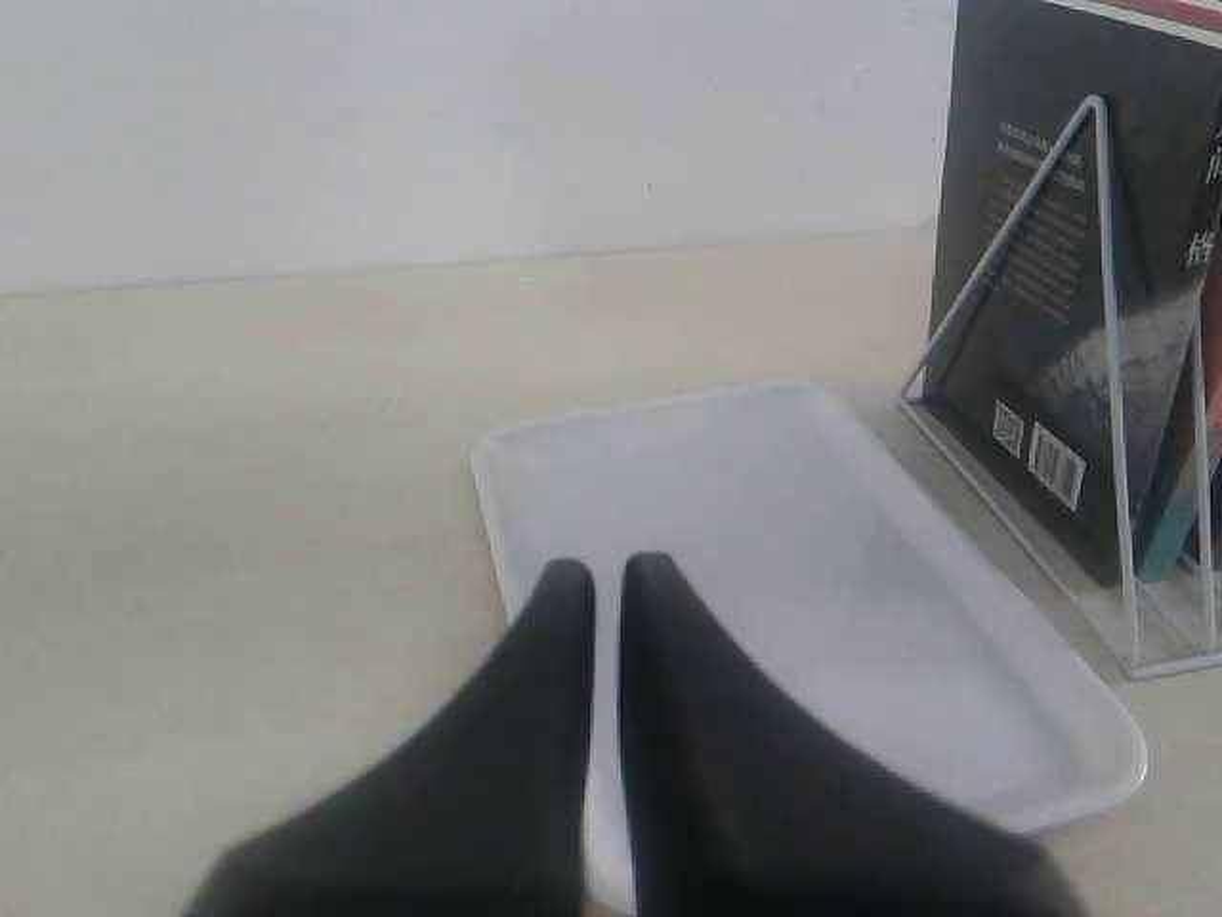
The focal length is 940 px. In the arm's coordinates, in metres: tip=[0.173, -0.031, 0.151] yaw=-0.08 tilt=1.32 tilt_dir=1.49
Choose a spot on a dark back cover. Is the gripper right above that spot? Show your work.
Dark back cover: pixel (1041, 323)
Going straight down, the gripper lands: below the image
Error right in the image ≈ 0.170 m
Error up in the image ≈ 0.251 m
Image right, in the arm's axes = (cos(yaw), sin(yaw)) = (cos(-0.08), sin(-0.08)) = (0.997, -0.080)
Image up, in the arm's axes = (-sin(yaw), cos(yaw)) = (0.080, 0.997)
Move = error right × image right + error up × image up = 0.170 × (0.997, -0.080) + 0.251 × (0.080, 0.997) = (0.190, 0.237) m
Goal = tip + move = (0.173, -0.031) + (0.190, 0.237) = (0.363, 0.206) m
Length of the move = √(0.190² + 0.237²) = 0.304 m
Lined up (within 0.02 m)? 0.304 ≥ 0.02, so no
